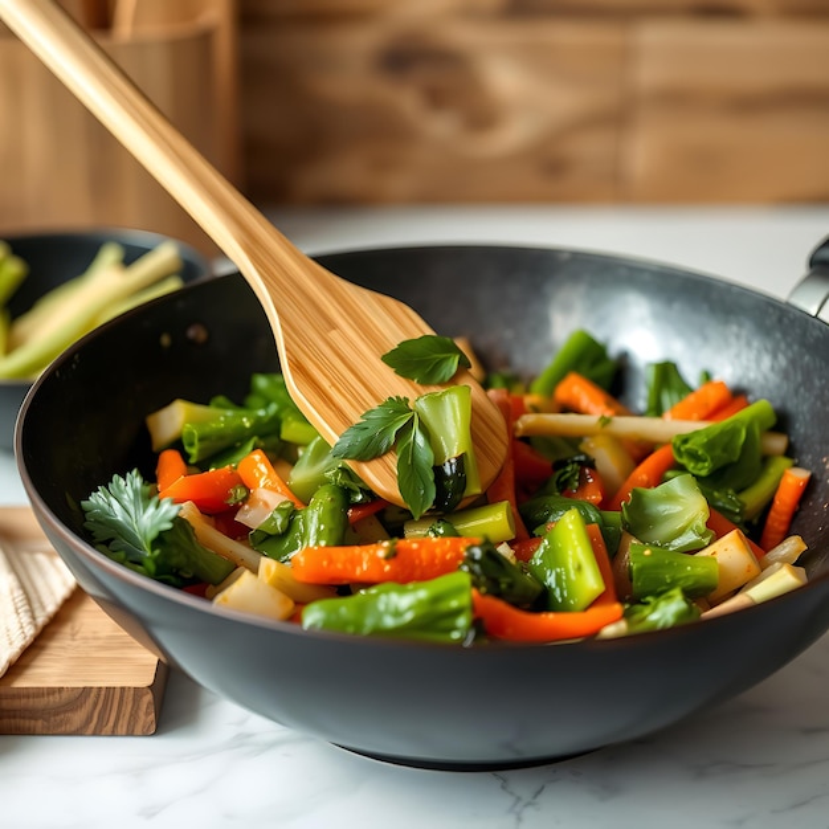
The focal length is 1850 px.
The chopped green vegetable at (400,611) and the cabbage piece at (669,515) differ in depth, and the closer of them is the chopped green vegetable.
Looking through the camera, the celery stick at (60,295) is about 974mm away.
The carrot stick at (382,560) sits 647mm from the camera.
The distance from the camera to pixel (770,404) is 776mm.
The depth at pixel (631,182) is 1306mm.
The distance between the lens and pixel (32,217) is 1084mm.
Relative to the camera, pixel (707,653) sits at a depth of 578mm.
Measured point to point, the cabbage piece at (669,515) and the celery stick at (60,295) are 401mm apart.
